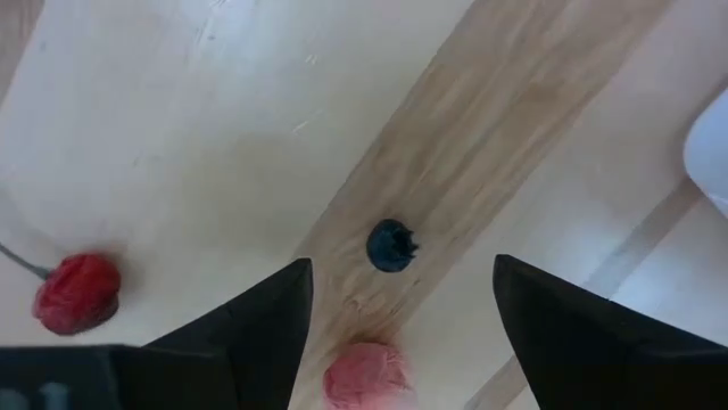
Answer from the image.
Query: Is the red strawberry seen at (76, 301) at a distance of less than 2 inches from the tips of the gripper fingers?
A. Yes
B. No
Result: B
